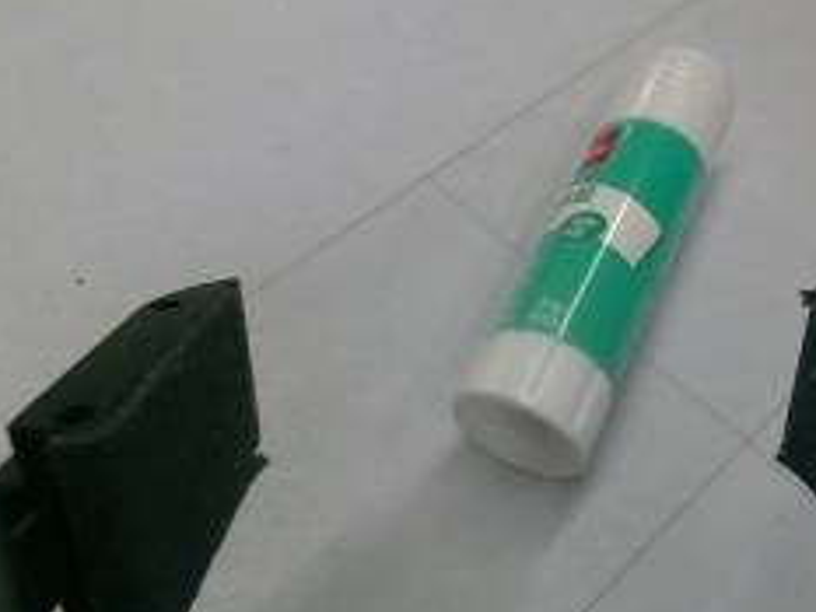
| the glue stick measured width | 2.3 cm |
